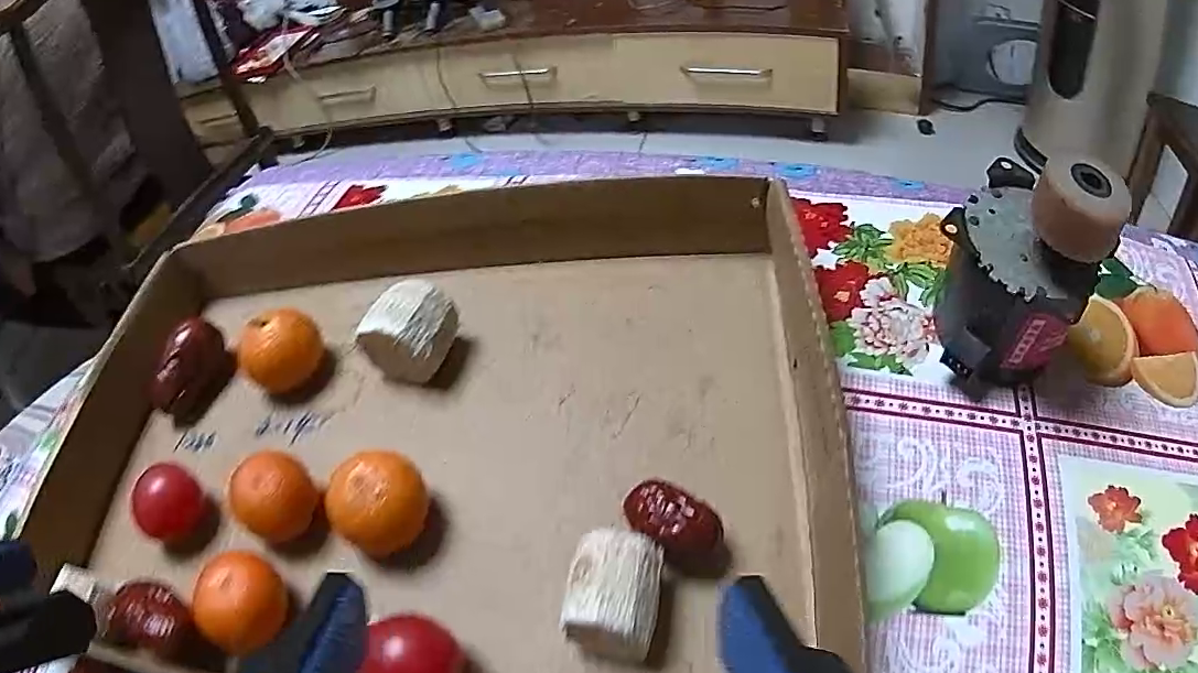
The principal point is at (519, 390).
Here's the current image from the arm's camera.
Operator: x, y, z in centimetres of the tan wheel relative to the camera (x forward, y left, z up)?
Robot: (15.1, -16.3, 5.9)
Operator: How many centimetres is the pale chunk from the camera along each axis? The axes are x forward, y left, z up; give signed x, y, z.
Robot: (17.3, -2.0, -4.8)
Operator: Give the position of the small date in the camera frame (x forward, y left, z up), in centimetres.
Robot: (19.0, -3.8, -3.3)
